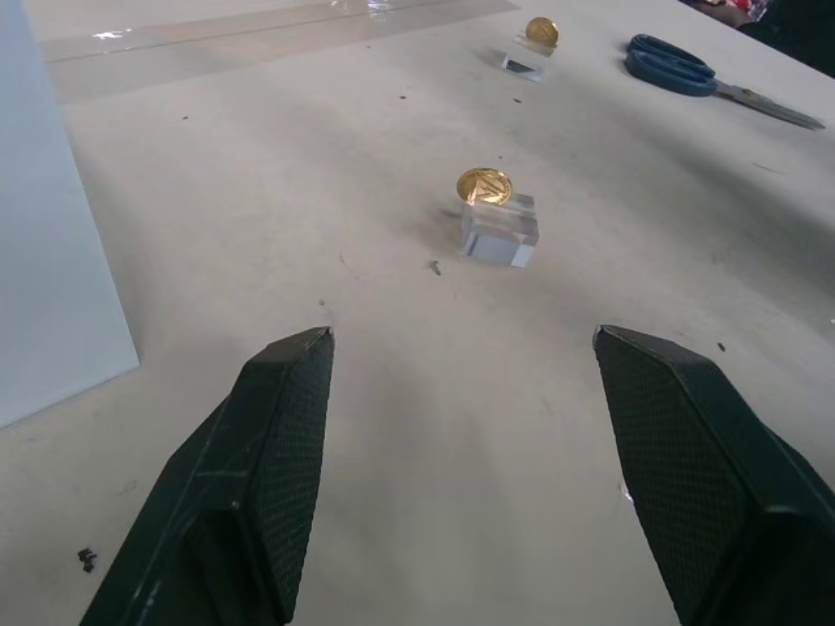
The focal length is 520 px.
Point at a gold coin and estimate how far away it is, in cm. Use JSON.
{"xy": [483, 183], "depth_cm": 22.4}
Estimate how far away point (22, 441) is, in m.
0.134
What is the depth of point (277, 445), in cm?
6.7
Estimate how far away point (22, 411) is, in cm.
13.8
